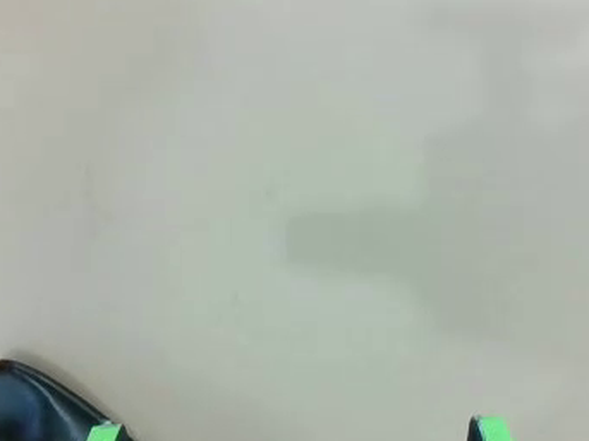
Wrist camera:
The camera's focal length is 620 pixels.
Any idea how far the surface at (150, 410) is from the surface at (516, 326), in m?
roughly 0.219 meters
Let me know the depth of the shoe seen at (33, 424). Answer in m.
roughly 0.333 meters
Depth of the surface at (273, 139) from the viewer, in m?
roughly 0.332 meters
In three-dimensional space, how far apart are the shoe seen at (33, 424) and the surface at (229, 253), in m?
roughly 0.157 meters
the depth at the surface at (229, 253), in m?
roughly 0.341 meters
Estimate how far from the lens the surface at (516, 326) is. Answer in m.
roughly 0.319 meters
